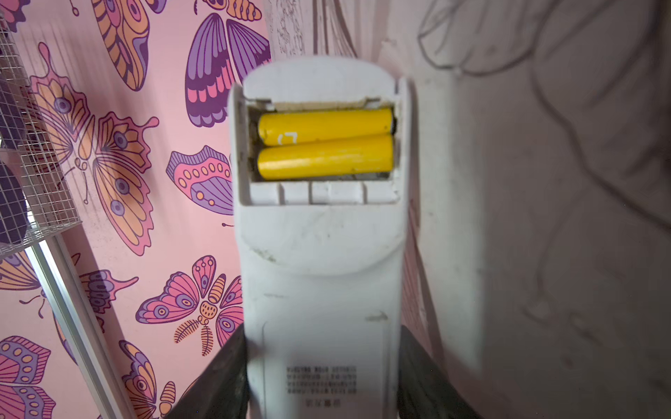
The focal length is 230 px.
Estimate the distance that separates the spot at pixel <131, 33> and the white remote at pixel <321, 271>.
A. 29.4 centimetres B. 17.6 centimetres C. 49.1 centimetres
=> C.
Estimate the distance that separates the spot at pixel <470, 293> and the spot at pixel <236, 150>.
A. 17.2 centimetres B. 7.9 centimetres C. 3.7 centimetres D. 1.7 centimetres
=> B.
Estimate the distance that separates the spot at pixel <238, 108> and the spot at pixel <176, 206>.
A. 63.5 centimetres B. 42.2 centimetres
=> B.
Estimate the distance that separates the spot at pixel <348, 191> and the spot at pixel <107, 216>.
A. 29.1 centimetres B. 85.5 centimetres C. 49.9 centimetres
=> C.
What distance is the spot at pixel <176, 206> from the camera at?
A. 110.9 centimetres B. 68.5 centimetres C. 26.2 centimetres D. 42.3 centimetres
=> D.
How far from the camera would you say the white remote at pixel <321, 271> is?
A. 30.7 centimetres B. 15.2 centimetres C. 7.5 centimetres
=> C.
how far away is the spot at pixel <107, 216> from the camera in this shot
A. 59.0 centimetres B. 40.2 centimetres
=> B.
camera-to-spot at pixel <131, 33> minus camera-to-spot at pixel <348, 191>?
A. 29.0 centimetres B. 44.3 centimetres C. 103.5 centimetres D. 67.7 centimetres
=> A.
